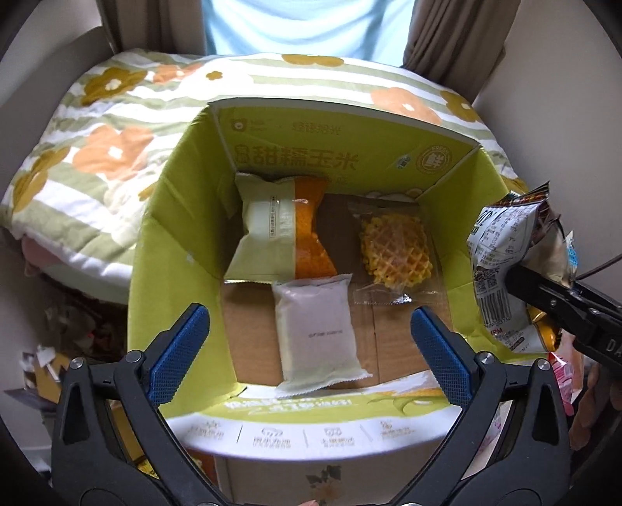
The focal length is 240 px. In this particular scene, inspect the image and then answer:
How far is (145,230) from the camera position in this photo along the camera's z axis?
0.120 meters

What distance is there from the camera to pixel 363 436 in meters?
0.098

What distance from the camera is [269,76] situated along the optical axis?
2.349 ft

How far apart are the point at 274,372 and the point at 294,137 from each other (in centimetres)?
22.1

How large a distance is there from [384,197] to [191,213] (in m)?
0.227

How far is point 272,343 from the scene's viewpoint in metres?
0.208

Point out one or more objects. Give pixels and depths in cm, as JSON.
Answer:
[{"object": "frosted white snack packet", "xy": [317, 331], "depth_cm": 18.6}, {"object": "open lime-green cardboard box", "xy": [187, 218], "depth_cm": 17.1}]

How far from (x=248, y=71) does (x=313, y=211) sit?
81.6cm

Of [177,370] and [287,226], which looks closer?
[177,370]

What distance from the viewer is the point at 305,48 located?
100.2cm

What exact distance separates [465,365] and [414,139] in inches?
8.74

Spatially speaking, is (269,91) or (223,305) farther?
(269,91)

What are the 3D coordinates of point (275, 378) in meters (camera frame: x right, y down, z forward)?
(-0.032, 0.125, 0.191)

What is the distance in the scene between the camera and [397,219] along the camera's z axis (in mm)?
254

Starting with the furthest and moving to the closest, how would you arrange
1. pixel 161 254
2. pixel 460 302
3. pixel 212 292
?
1. pixel 460 302
2. pixel 212 292
3. pixel 161 254

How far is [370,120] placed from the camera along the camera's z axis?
7.91 inches

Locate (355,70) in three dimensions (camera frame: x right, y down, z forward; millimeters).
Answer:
(187, -706, 800)

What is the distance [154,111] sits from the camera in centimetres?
57.9
